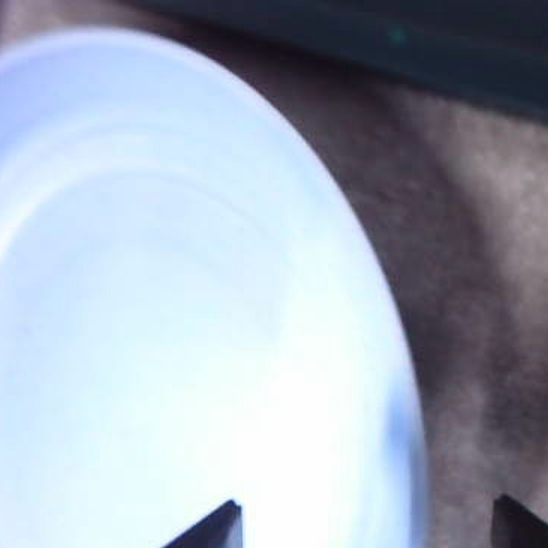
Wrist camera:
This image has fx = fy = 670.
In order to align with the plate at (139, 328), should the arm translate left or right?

Left

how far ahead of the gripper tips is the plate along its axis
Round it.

7 cm

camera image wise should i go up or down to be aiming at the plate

Up

